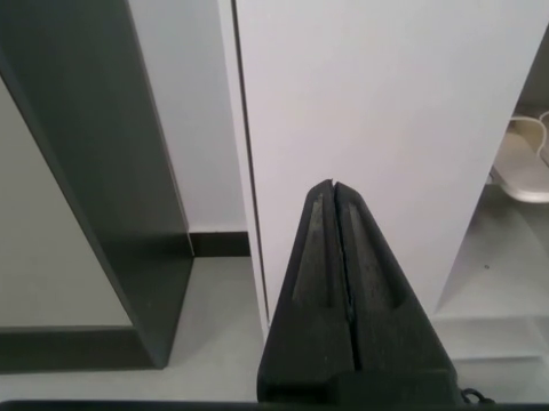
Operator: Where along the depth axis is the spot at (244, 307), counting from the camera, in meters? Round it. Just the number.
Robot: 0.74
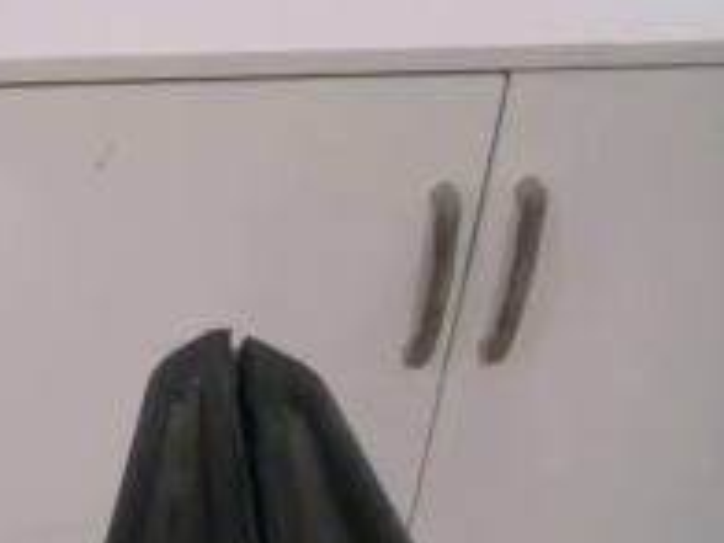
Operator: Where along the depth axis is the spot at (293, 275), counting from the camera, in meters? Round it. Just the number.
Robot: 0.54
